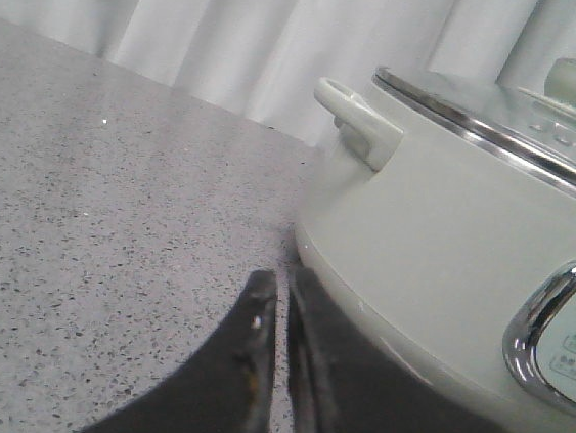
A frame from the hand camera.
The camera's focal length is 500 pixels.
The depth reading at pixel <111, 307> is 24.6 cm.
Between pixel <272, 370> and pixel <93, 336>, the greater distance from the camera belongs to pixel <93, 336>.
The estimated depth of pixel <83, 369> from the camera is 20.8 cm.
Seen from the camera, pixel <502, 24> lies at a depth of 63.6 cm.
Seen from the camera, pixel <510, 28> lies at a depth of 63.6 cm.
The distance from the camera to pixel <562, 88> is 32.5 cm.
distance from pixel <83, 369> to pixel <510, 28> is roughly 63.7 cm
